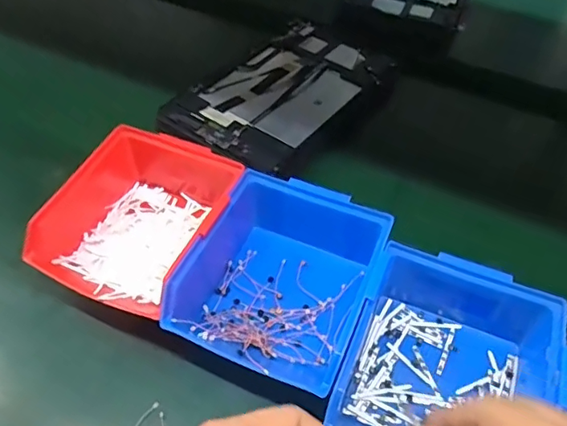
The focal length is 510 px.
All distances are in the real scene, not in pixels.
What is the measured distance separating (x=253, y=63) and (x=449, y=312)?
1.166 feet

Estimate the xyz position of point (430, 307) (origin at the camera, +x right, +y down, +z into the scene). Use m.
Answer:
(0.113, 0.073, 0.394)

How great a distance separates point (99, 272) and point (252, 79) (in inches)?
11.01

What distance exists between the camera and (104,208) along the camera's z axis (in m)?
0.434

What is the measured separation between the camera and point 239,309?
0.386 meters

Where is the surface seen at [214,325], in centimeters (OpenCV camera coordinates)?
(-4.9, 7.9, 36.0)

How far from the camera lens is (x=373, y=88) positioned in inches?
22.34

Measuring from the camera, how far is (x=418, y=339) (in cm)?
37.8

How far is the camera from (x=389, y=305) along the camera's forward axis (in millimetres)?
394

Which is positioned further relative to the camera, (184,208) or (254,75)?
(254,75)

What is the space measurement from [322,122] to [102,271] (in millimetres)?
256

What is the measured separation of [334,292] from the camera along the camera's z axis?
0.397 metres

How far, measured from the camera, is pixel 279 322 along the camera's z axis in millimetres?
382

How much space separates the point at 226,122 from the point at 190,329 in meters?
0.235

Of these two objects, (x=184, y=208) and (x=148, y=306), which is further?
(x=184, y=208)

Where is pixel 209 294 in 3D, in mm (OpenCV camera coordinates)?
(-57, 62, 391)

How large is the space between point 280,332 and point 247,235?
9.3 cm

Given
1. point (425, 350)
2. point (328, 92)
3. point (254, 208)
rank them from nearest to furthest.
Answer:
point (425, 350) < point (254, 208) < point (328, 92)

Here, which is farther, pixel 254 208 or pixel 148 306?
pixel 254 208

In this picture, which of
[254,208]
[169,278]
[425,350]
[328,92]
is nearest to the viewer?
[169,278]

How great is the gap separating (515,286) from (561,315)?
0.103ft

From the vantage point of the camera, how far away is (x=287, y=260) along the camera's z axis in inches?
16.42

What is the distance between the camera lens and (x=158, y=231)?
1.363 ft
